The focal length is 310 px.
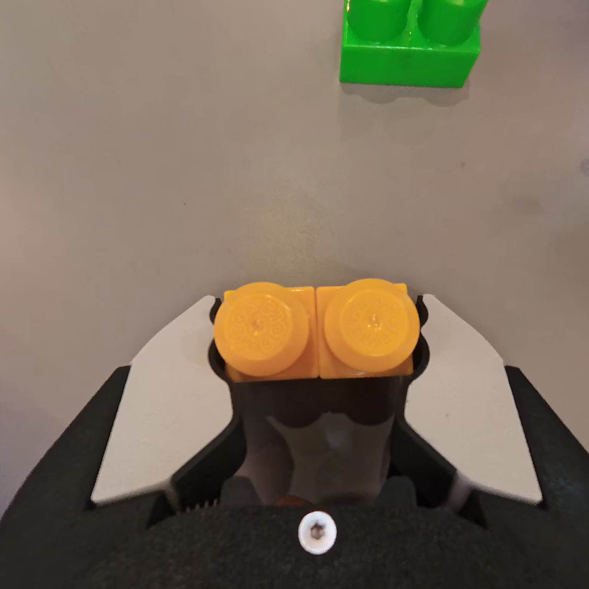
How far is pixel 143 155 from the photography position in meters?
0.168

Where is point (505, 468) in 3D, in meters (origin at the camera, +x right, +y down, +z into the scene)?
(0.042, 0.035, 0.056)

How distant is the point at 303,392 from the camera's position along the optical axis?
136 mm

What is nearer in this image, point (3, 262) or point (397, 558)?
point (397, 558)

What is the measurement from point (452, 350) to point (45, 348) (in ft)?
0.564

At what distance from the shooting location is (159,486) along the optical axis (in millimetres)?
59

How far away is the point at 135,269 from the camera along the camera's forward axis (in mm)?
155

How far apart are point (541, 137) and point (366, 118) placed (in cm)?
8.9

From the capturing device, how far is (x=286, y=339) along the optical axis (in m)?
0.084

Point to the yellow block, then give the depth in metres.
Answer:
(311, 331), 0.095 metres

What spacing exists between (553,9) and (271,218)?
0.622 feet

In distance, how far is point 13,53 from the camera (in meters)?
0.187

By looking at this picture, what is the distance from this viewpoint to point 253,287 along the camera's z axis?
0.091 m

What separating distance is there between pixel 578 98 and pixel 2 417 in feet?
1.032

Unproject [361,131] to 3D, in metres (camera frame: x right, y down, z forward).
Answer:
(0.035, -0.081, 0.161)

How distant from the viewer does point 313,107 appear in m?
0.166

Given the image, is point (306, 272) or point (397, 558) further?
point (306, 272)

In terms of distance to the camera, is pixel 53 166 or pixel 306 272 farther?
pixel 53 166
